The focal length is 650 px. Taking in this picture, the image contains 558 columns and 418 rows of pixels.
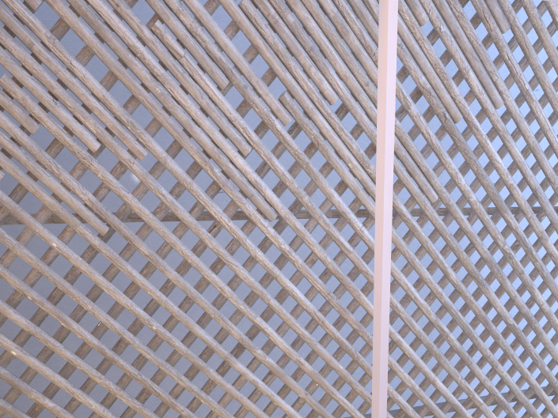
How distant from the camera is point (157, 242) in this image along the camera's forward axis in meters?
3.39

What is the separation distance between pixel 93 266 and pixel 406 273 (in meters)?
1.57

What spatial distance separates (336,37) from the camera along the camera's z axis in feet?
7.68

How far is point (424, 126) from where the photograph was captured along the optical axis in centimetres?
247

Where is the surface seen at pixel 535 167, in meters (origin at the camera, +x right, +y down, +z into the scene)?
(0.99, -0.15, 2.73)

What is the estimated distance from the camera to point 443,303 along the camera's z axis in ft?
8.28

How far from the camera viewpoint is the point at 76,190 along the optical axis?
6.71ft

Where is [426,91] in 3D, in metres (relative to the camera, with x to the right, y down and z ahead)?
(0.49, -0.36, 2.47)

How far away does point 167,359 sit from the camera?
2.19 metres

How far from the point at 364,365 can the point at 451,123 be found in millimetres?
867

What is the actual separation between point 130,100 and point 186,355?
2.41 feet

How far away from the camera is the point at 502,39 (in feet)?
8.44

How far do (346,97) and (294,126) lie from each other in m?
0.18

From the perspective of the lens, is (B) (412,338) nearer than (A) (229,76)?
No

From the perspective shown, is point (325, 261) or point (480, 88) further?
point (480, 88)

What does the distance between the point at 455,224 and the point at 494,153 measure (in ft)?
4.21

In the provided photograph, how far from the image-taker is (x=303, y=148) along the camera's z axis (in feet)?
11.8

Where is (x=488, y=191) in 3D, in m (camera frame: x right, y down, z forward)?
(0.77, -0.06, 2.58)

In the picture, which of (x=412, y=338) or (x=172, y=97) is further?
(x=412, y=338)

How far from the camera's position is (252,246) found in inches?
87.8

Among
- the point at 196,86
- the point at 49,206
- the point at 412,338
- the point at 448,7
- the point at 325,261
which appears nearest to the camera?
the point at 49,206

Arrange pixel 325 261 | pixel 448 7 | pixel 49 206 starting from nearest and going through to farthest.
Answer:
pixel 49 206
pixel 325 261
pixel 448 7

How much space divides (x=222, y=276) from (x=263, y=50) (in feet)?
4.75
